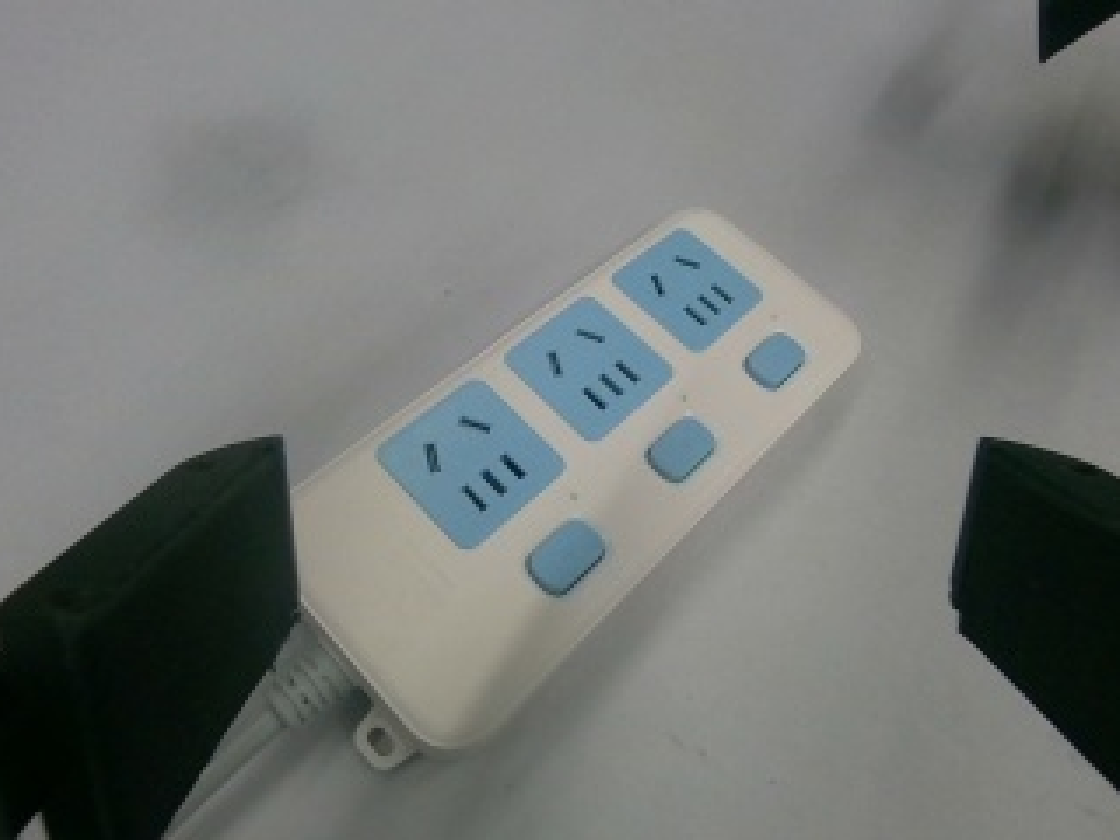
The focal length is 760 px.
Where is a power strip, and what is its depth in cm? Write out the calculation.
Position in the image: (488, 523)
Edges: (446, 381), (647, 576)
Size in the image = √((647 - 446)² + (576 - 381)²) = 280 px
Physical size ≈ 7.0 cm
Depth = focal length × physical size / size in the image = 760 × 7.0 / 280 = 19.0 cm
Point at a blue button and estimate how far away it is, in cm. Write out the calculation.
Position in the image: (575, 551)
Edges: (537, 582), (594, 531)
Size in the image = √((594 - 537)² + (582 - 531)²) = 76 px
Physical size ≈ 1.8 cm
Depth = focal length × physical size / size in the image = 760 × 1.8 / 76 = 18.0 cm
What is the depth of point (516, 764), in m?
0.182
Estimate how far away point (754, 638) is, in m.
0.205
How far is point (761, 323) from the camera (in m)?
0.218
